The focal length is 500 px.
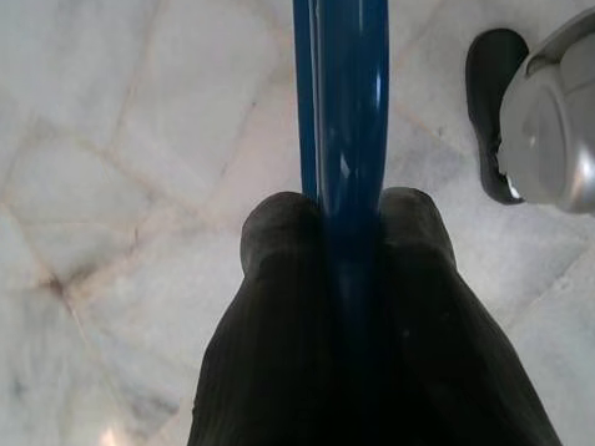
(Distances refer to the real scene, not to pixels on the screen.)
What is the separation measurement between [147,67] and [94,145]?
12.7 centimetres

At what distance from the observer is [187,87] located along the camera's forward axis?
1.913 ft

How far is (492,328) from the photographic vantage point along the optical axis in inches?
2.52

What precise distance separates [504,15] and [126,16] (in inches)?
16.53

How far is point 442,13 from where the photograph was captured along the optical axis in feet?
1.71

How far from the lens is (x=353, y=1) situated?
0.218ft

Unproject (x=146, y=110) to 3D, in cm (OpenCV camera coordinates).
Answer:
(-18.4, -13.7, 60.0)

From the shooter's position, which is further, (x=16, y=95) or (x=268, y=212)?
(x=16, y=95)

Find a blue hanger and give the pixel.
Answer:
(348, 49)

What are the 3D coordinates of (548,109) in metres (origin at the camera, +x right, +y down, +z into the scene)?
(0.137, -0.062, 0.268)

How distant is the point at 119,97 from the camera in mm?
599

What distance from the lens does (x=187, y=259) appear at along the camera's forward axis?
0.67 metres

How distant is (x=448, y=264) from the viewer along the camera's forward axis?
0.07m

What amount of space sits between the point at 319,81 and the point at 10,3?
657 mm

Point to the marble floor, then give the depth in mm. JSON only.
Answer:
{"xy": [87, 147], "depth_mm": 631}

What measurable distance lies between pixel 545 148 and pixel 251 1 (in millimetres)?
378

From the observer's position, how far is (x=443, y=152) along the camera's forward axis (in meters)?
0.58

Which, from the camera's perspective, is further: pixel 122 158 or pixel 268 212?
pixel 122 158
